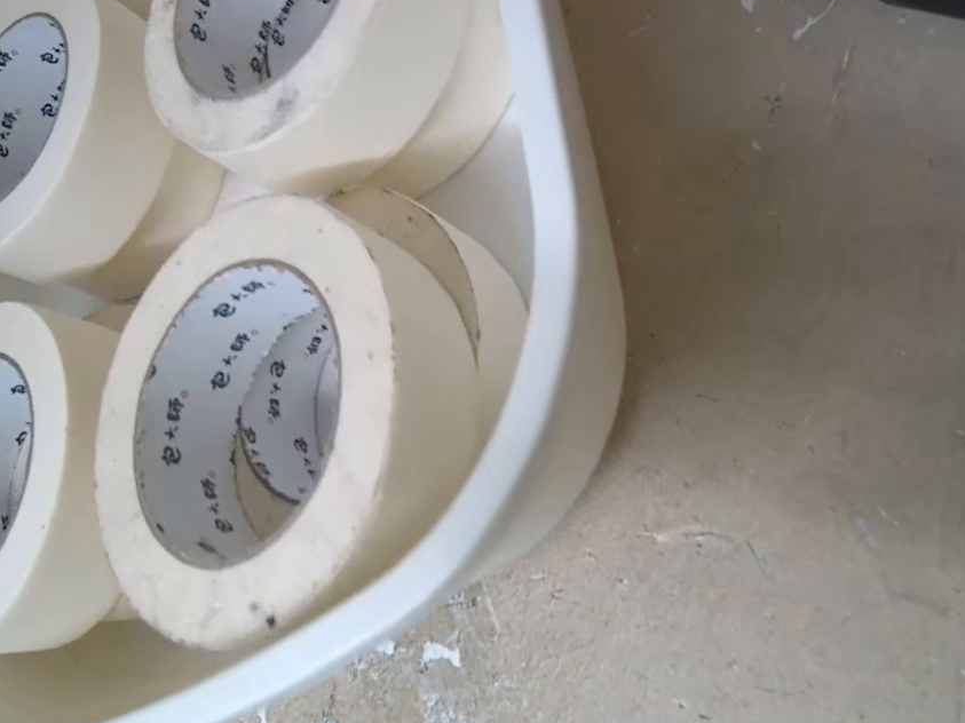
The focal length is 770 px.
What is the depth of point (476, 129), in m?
0.239
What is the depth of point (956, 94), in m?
0.210
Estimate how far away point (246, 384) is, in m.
0.222
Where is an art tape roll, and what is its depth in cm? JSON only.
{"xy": [282, 296], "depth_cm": 21.0}
